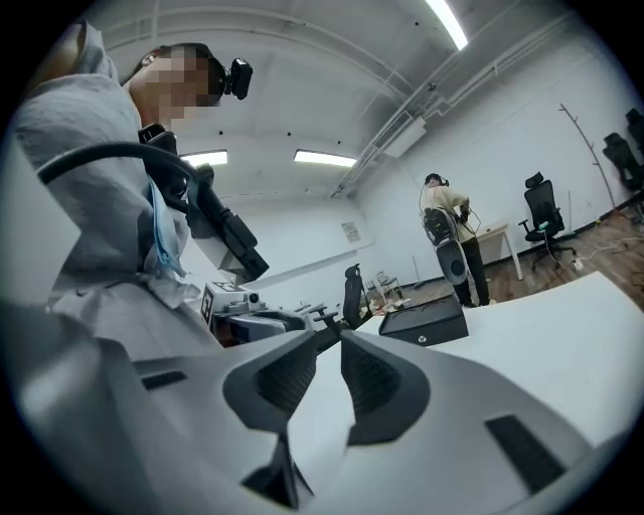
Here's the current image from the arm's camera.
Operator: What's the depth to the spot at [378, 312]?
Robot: 256 cm
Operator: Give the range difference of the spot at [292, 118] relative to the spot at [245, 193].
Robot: -89 cm
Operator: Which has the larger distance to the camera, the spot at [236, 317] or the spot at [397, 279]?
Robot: the spot at [397, 279]
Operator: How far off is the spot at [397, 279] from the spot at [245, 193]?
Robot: 400 cm
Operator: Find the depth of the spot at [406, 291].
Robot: 326 cm
